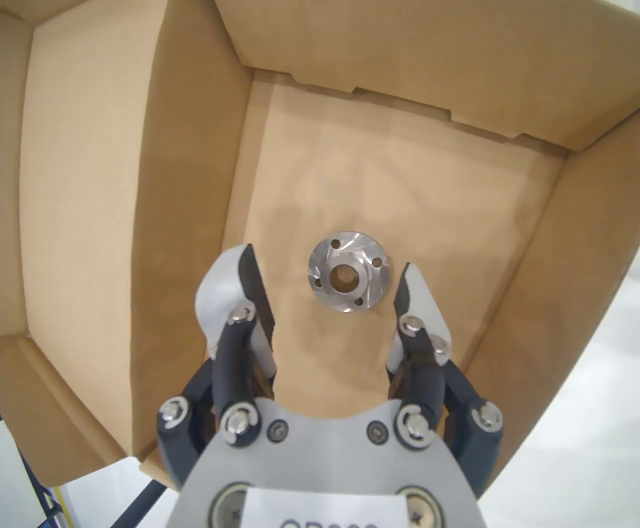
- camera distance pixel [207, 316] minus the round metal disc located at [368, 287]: -65 mm
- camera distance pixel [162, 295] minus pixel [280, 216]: -25 mm
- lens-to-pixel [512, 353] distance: 128 mm
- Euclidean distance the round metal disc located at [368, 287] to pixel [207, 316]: 103 mm
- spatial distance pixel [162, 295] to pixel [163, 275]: 15 mm
